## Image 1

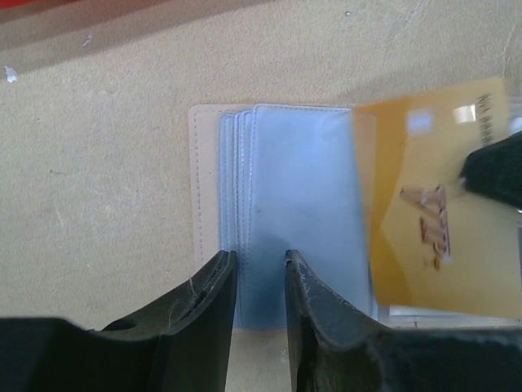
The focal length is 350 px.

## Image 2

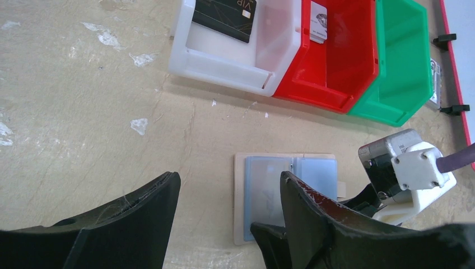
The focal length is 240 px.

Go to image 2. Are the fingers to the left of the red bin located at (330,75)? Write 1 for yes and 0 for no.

1

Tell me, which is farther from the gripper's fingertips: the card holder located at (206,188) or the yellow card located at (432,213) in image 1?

yellow card

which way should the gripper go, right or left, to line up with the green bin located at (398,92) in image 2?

right

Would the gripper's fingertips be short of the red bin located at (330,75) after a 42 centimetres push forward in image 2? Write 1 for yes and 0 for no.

0

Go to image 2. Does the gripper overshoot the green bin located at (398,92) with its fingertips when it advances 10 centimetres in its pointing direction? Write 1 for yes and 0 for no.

0

